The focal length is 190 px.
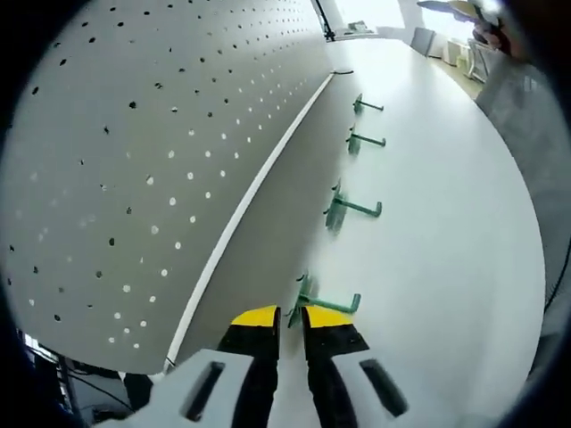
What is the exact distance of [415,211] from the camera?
133mm

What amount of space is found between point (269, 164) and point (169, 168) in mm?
131

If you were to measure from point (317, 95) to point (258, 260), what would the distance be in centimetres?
33.9

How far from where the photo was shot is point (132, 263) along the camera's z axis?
9.8cm

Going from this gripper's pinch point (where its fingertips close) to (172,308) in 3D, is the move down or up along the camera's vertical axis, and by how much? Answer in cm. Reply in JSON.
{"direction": "down", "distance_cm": 2.9}

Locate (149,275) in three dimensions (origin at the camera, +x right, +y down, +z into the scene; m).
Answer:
(-0.108, 0.045, 0.111)

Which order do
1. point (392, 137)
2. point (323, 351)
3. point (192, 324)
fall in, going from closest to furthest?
point (323, 351) → point (192, 324) → point (392, 137)

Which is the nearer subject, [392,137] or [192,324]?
[192,324]

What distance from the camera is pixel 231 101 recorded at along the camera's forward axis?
0.15m

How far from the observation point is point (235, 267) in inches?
6.43

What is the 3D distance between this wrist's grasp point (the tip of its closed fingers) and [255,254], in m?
0.05

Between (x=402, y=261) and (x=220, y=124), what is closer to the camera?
(x=402, y=261)

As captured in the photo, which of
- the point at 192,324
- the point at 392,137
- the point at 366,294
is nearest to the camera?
the point at 366,294

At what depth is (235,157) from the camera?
0.18 metres

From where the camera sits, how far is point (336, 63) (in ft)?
1.58

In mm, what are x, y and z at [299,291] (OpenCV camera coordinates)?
(7, 53, 131)

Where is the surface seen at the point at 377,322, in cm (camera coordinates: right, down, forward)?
(5.9, 6.9, 10.2)

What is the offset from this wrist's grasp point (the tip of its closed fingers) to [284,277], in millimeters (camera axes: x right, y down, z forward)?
(-1, -4, 20)

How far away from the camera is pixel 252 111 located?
0.605ft

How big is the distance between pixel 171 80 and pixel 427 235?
0.766 feet

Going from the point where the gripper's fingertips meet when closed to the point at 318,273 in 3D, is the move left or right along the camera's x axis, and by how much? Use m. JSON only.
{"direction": "right", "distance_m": 0.025}

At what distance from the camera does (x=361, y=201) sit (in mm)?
158

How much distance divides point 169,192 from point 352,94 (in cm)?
34.8

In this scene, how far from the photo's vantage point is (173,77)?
9.5 cm

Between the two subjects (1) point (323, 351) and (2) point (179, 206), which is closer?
(1) point (323, 351)

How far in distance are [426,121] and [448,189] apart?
5.10 inches

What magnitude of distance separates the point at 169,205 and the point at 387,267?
0.553ft
